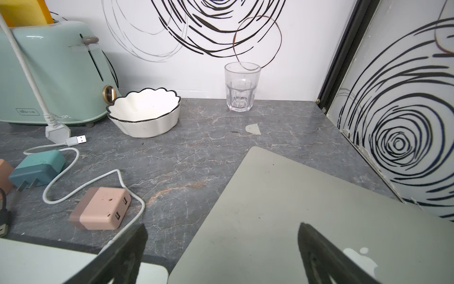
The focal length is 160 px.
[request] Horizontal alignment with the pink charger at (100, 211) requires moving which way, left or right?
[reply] left
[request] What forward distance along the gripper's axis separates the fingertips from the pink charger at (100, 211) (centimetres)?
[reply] 6.3
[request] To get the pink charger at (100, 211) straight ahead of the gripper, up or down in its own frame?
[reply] down
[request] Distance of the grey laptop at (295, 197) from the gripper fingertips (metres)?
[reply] 0.149
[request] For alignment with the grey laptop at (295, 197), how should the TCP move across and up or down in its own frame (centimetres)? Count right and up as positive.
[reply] 9.4, -6.7
